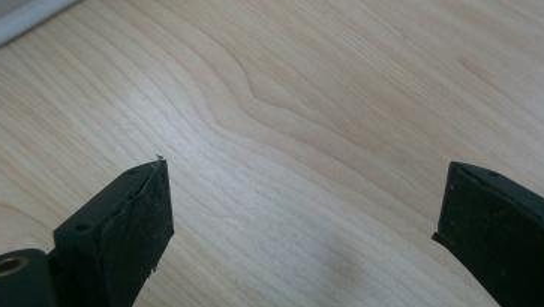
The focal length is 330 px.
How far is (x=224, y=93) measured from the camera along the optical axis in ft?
0.55

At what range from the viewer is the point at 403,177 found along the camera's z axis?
0.16 metres

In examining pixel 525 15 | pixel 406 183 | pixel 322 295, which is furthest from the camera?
pixel 525 15

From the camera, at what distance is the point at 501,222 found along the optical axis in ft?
0.24

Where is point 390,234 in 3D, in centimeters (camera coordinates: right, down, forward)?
(5.3, 3.6, 14.4)

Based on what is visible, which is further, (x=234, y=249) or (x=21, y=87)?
(x=21, y=87)

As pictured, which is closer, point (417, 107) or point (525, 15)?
point (417, 107)

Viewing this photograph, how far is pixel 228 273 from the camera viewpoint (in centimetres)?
13.2

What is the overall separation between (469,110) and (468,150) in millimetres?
26

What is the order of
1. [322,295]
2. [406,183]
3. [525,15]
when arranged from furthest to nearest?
1. [525,15]
2. [406,183]
3. [322,295]

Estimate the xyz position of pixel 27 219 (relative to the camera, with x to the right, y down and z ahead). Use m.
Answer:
(-0.101, 0.027, 0.134)

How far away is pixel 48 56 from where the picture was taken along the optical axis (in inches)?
6.65

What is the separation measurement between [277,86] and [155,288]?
0.365 ft

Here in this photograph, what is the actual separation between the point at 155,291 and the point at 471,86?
0.637 feet

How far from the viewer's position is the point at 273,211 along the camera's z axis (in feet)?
0.47

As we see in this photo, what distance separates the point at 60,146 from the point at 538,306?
0.18 m

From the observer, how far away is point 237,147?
0.16 meters

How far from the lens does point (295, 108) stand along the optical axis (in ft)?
0.55

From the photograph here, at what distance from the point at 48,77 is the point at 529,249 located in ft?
0.66

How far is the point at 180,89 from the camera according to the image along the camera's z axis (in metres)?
0.17

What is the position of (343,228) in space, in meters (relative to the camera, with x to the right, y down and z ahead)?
(0.032, 0.033, 0.144)

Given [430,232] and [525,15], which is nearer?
[430,232]

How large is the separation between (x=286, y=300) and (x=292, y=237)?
0.03 m
